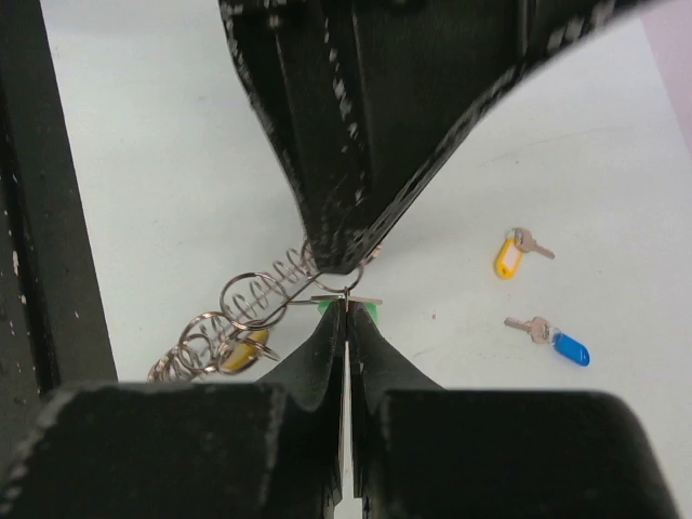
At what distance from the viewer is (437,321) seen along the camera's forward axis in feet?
1.227

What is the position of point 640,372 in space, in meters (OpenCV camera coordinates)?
(0.312, 0.119, 0.450)

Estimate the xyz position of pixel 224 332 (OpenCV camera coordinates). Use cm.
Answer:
(-9.4, 5.2, 31.4)

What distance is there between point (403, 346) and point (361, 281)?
6.6 centimetres

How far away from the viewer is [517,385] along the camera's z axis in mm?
391

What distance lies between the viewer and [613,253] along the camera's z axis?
469 mm

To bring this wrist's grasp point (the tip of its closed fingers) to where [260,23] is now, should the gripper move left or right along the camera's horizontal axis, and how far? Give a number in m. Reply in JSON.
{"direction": "left", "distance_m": 0.019}

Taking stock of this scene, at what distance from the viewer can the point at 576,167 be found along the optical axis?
0.473 metres

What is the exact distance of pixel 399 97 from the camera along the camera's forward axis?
0.312ft

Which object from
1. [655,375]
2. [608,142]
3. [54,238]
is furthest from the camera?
[608,142]

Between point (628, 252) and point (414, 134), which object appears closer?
point (414, 134)

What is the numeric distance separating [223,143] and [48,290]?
0.532 ft

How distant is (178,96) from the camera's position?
1.082ft

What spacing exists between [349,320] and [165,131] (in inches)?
10.66

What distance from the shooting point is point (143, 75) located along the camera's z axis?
1.061 ft

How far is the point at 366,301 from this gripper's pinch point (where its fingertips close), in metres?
0.201

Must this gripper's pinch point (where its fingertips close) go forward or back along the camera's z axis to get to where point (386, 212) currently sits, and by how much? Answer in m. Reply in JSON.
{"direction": "back", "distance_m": 0.035}

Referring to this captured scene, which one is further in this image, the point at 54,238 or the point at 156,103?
the point at 156,103

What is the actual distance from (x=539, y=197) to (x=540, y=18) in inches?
16.19

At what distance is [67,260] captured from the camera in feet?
0.944

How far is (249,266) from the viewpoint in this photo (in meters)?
0.325

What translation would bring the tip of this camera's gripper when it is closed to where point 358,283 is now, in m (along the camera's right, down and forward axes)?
(0.008, 0.001, 0.205)

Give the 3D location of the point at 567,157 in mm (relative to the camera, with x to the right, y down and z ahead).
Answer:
(243, -118, 471)

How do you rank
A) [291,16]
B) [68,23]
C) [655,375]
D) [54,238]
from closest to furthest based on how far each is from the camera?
[291,16] → [54,238] → [68,23] → [655,375]

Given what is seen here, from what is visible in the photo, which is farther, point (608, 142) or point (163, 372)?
point (608, 142)

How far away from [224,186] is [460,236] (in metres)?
0.216

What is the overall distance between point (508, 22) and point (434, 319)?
1.038 feet
